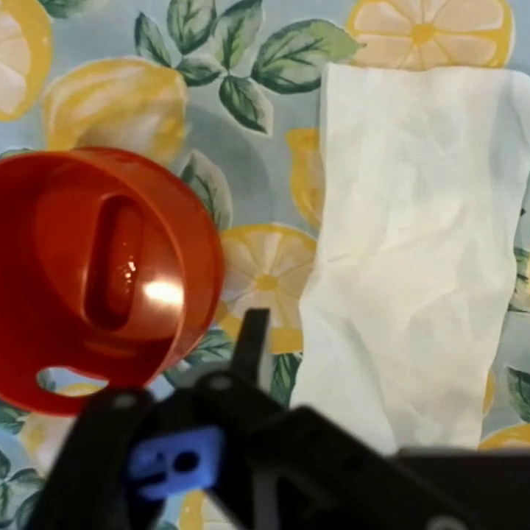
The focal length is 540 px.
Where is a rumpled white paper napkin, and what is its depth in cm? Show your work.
Pixel: (419, 235)
Edges: (317, 249), (515, 269)
Size in pixels = √((515 − 317)² + (269 − 249)²) = 199 px
Actual size ≈ 9.7 cm
Depth = focal length × actual size ÷ size in pixels = 540 × 9.7 ÷ 199 = 26.3 cm
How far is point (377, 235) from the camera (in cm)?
27.1
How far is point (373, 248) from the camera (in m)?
0.274
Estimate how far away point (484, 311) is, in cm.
26.5
